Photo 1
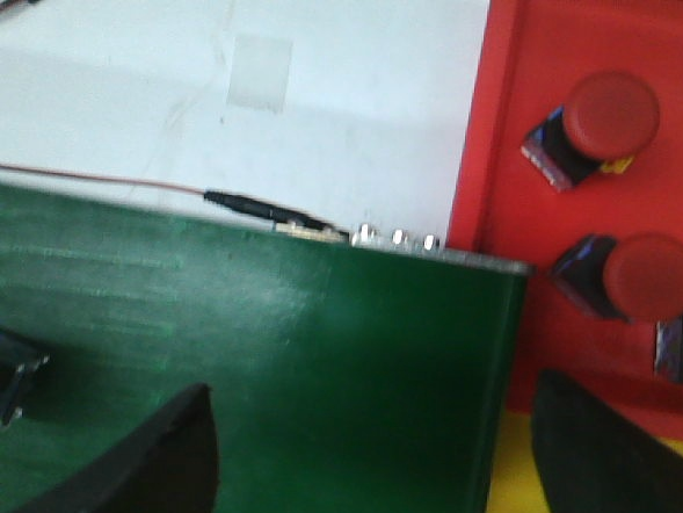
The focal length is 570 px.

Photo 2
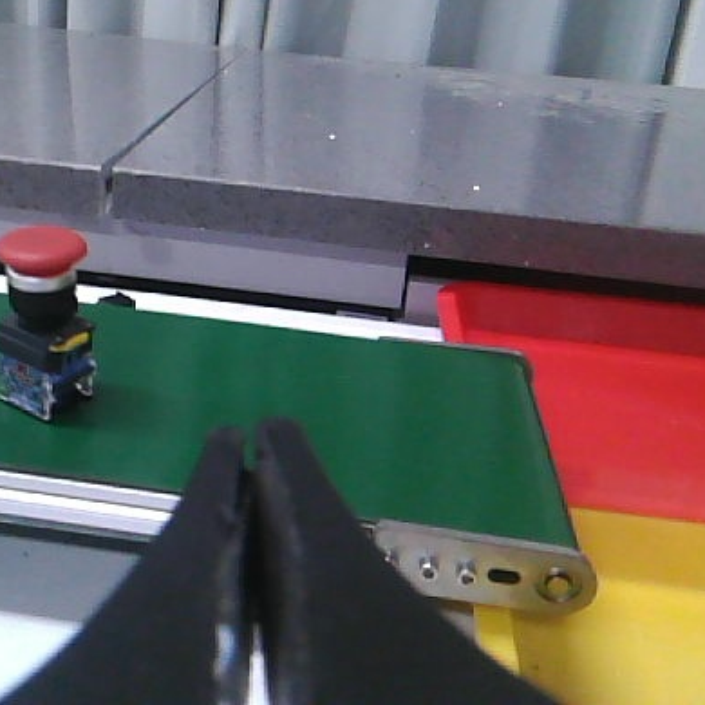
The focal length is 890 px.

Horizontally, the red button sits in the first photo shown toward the right.
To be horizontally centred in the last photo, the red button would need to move right.
